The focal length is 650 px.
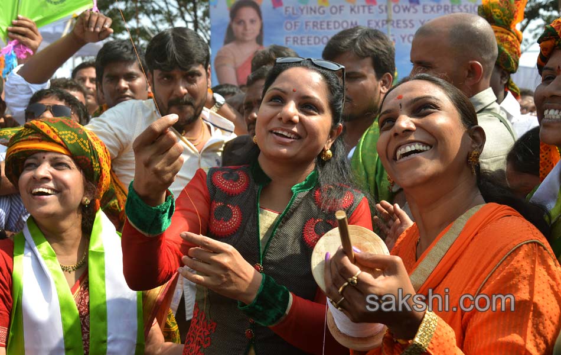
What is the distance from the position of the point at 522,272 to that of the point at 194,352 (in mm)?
1296

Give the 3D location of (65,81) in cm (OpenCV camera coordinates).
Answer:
(-179, -80, 542)

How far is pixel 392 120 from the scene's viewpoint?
2.36 m

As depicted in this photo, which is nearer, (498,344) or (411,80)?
(498,344)

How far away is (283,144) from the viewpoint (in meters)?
2.64

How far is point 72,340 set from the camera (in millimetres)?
2986

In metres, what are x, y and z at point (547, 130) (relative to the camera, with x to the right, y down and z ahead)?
(1.00, -0.18, 2.44)

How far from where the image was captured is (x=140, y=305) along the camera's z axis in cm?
322

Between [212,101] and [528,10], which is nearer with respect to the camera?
[212,101]

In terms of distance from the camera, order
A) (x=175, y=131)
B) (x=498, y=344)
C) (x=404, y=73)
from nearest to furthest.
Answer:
1. (x=498, y=344)
2. (x=175, y=131)
3. (x=404, y=73)

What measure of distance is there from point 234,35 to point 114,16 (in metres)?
5.07

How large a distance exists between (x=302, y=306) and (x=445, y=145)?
76cm

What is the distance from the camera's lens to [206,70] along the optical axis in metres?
4.24

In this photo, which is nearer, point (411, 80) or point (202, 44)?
point (411, 80)

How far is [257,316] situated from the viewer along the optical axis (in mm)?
2266

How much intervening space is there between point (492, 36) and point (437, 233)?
6.32 ft

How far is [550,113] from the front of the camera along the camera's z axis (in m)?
2.45

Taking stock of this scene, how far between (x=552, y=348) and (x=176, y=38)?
2960mm

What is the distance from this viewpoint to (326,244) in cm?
200

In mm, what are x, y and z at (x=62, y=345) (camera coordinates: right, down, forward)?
(-994, 766, 2959)

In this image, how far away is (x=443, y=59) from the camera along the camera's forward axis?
141 inches

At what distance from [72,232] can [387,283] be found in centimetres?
207

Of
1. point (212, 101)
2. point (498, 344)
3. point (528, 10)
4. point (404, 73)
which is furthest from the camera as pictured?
point (528, 10)
